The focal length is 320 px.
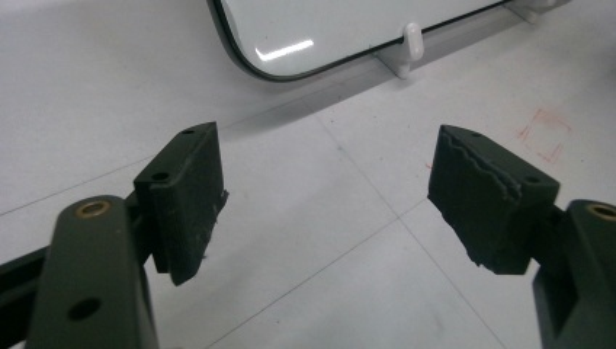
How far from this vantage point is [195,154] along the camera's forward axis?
0.086m

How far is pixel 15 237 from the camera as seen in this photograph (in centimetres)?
12.7

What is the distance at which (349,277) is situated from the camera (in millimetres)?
141

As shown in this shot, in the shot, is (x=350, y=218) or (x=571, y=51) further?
(x=571, y=51)

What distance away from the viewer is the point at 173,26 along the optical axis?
20.9cm

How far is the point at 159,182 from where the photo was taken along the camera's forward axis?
7.3 centimetres

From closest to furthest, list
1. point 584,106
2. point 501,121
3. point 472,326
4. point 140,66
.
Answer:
point 472,326, point 140,66, point 501,121, point 584,106

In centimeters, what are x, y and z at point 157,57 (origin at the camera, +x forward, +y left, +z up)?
(19.2, 9.2, 7.2)

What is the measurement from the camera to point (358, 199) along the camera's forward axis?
0.162 metres

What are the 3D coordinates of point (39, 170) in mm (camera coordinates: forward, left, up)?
(143, 123, 1)

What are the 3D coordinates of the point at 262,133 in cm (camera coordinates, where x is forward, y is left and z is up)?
(17.5, 2.5, 2.3)

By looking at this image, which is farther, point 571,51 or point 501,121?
point 571,51

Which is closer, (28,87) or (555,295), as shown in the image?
(555,295)

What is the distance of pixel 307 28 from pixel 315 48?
0.011m

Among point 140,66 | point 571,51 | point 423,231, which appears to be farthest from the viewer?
point 571,51

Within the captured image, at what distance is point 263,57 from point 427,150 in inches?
4.27

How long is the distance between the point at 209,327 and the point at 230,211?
0.050m

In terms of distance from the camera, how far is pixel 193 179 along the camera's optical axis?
8.4cm

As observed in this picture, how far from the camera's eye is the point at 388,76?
0.217 meters

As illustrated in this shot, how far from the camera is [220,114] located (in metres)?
0.177

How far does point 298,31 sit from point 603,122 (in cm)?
23.4

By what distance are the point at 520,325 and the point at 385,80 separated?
157 millimetres
